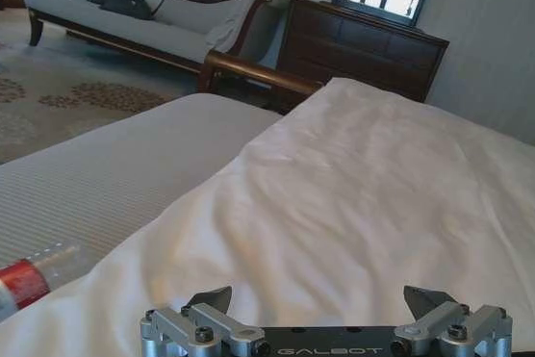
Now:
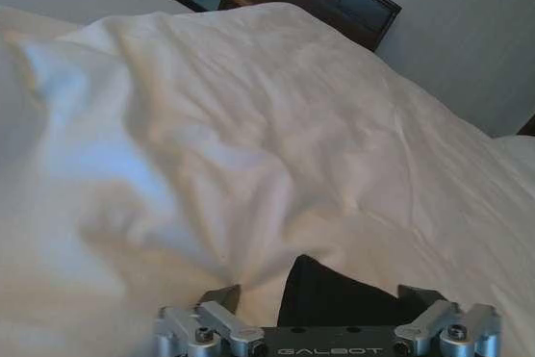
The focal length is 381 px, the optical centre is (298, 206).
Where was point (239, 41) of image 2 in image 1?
[316, 169]
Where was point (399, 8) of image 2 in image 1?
[447, 42]
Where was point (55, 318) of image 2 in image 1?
out of view
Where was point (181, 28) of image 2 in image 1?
[267, 181]
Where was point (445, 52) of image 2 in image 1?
[504, 72]
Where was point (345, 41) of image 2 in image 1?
[404, 104]
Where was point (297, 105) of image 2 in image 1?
[389, 237]
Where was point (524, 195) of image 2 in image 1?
out of view
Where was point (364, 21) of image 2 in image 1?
[413, 63]
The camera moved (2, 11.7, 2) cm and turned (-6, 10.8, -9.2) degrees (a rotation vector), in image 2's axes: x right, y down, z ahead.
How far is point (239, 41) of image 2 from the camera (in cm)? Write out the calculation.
Same point in image 1: (316, 169)
Lens distortion: small
With the camera's turn undone = (316, 169) rotated by (6, -10.8, 9.2) degrees = (253, 125)
Disparity in y = 125 - 41 = 84 px
Pixels from centre = 125 - 206 = -81 px
Depth = (focal length × move down - pixels from centre × move ahead) / disparity = (381 × 11.7 - (-81) × 2) / 84 = (4457.7 - (-162)) / 84 = 4619.7 / 84 = 55.0 cm
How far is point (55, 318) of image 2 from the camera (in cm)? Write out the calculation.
Same point in image 1: out of view, so can't triangulate
Depth ≈ 13.4 cm
